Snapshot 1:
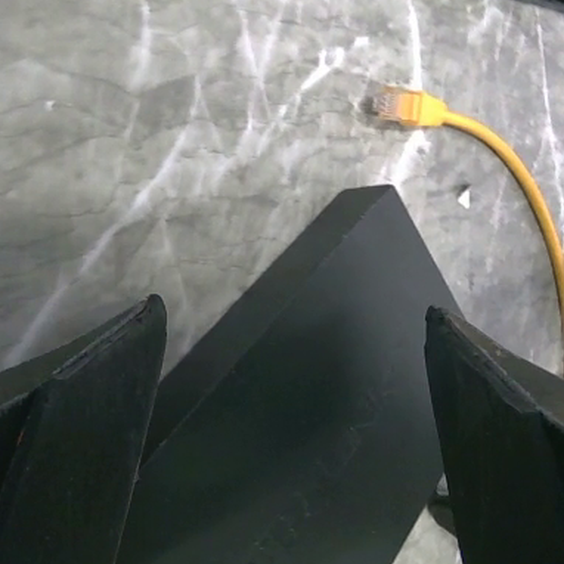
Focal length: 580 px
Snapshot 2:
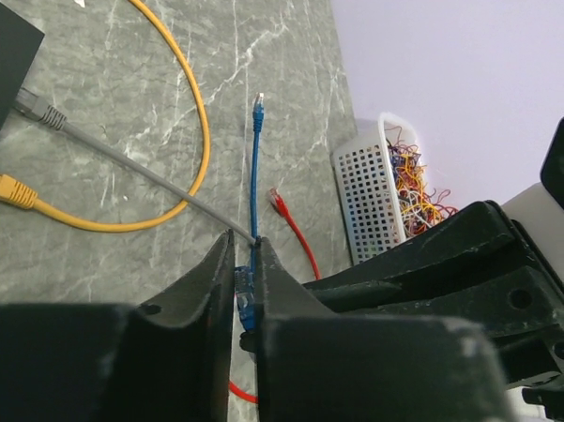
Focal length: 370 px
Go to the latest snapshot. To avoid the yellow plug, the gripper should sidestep right.
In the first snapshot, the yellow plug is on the right.
